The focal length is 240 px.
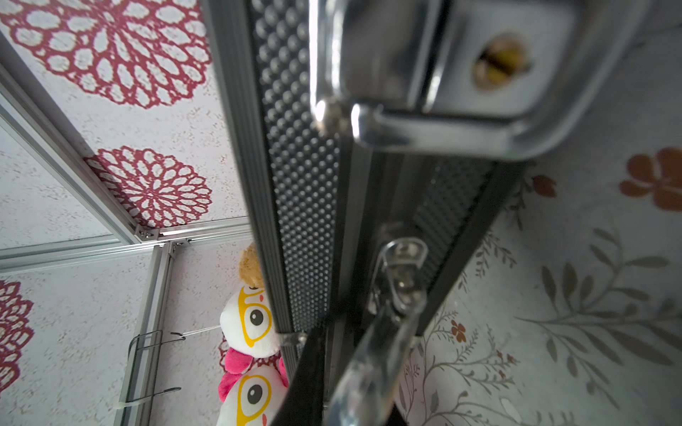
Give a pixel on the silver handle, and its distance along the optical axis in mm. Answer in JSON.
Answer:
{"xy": [372, 361], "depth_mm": 61}

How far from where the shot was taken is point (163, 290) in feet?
1.545

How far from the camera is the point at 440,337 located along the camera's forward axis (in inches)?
7.30

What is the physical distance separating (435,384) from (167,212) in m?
0.556

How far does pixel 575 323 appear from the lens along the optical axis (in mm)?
96

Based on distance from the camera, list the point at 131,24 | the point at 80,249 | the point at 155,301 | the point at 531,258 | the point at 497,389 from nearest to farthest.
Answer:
the point at 531,258 → the point at 497,389 → the point at 131,24 → the point at 155,301 → the point at 80,249

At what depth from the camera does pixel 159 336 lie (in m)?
0.422

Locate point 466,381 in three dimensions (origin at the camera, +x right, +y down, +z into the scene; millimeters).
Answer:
(88, 110, 162)

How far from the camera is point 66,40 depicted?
281mm

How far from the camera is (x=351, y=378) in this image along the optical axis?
0.198ft

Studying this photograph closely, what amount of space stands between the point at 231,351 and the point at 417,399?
0.930 ft

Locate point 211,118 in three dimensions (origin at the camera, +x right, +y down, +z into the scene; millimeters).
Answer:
(-207, -137, 389)

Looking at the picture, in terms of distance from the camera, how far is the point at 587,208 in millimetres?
87

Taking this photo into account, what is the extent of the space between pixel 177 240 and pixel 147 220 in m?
0.068

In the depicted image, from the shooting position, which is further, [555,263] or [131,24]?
[131,24]

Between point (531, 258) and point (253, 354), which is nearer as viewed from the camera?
point (531, 258)

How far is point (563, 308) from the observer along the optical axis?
99 millimetres

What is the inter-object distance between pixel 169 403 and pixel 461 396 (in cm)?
45.2
